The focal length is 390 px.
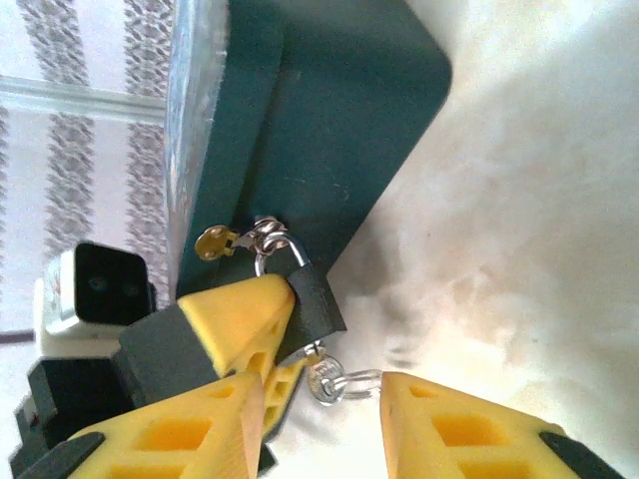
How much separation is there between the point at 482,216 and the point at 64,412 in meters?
0.15

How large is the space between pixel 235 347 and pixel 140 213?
729mm

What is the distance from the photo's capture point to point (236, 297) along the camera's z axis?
142mm

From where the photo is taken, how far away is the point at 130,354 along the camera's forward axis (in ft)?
0.48

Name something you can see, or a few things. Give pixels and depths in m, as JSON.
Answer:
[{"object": "tiny metal key", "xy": [323, 379], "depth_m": 0.146}, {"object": "small dark padlock", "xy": [318, 297], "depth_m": 0.141}, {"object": "blue painted tin", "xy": [329, 100], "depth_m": 0.117}]

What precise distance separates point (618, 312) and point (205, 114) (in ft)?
0.38

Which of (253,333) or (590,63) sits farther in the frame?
(253,333)

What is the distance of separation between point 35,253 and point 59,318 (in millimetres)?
642

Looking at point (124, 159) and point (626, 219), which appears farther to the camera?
point (124, 159)

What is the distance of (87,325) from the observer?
17.5 cm

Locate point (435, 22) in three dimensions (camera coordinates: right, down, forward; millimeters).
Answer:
(40, -75, 133)

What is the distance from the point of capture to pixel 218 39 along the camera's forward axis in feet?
0.33

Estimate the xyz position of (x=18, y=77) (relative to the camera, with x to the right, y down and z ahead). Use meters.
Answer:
(-0.535, -0.296, 0.691)

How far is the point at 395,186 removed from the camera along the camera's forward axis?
15.4cm

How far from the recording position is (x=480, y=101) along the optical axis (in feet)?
0.38

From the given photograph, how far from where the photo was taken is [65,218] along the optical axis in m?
0.72

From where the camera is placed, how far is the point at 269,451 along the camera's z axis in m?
0.19
